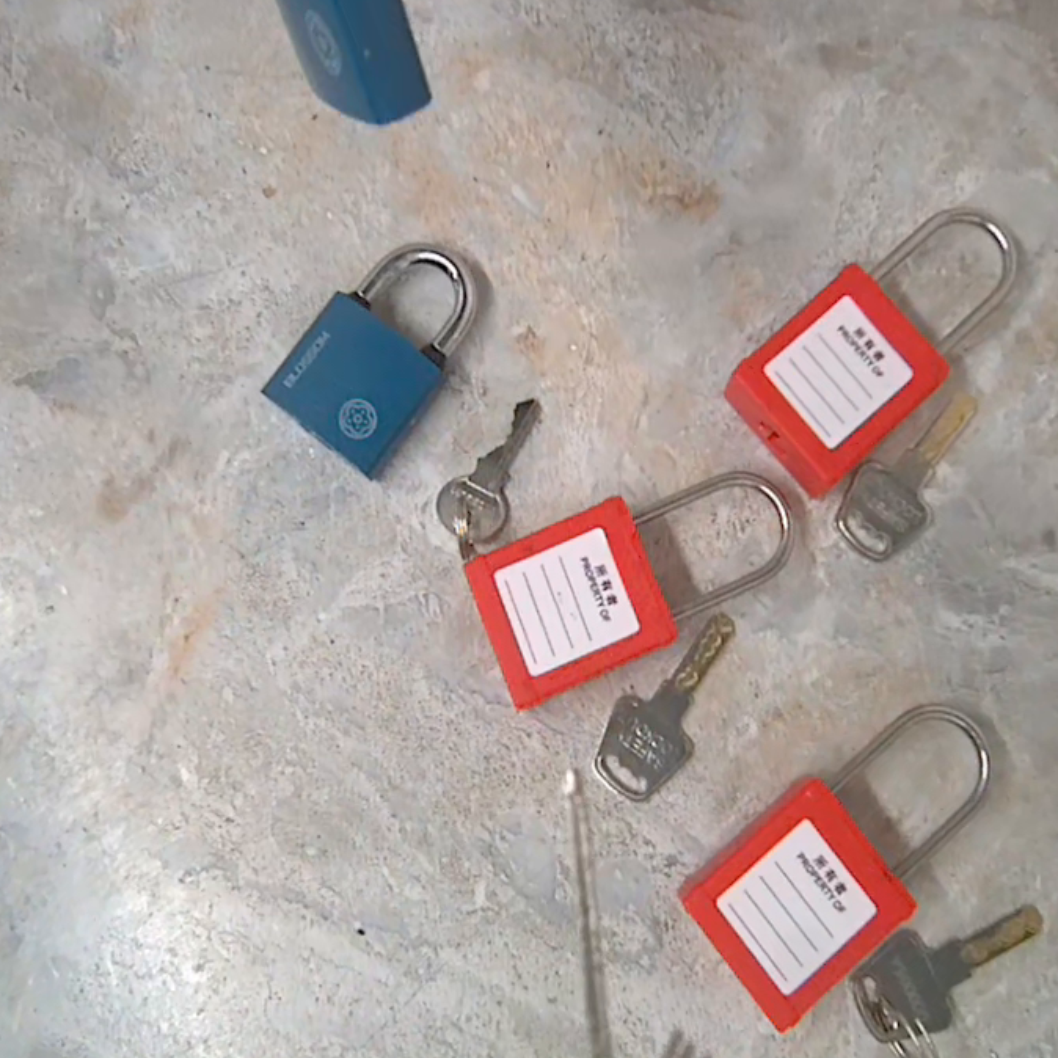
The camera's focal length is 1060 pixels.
<question>Which horizontal direction in the frame leads the key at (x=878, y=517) to the blue padlock at (x=353, y=380)?</question>
<answer>Left</answer>
<question>Taking the blue padlock at (x=353, y=380) as the fixed target, in which direction, right or left, must the red padlock at (x=835, y=380) travel within the frame?</question>
<answer>Left</answer>
<question>is a 22 millimeters opening between the fingers wide enough for the blue padlock at (x=353, y=380)? Answer yes or no.</question>
<answer>No</answer>
